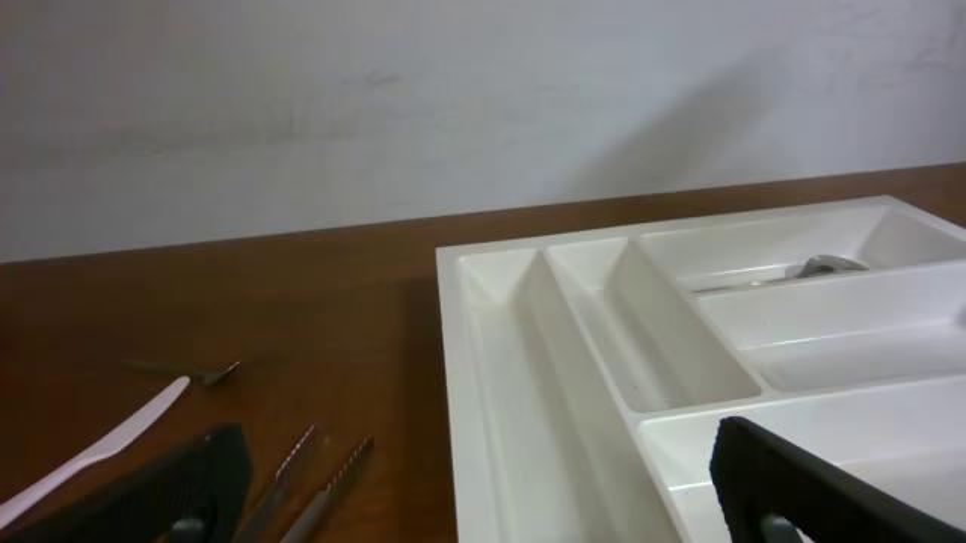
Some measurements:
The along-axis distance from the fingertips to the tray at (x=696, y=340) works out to 20.5 cm.
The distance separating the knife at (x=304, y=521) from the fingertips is 22.5 cm.
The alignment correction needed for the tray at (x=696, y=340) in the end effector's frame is 14.2 cm to the right and 11.3 cm down.
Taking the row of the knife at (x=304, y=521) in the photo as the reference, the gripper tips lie above it.
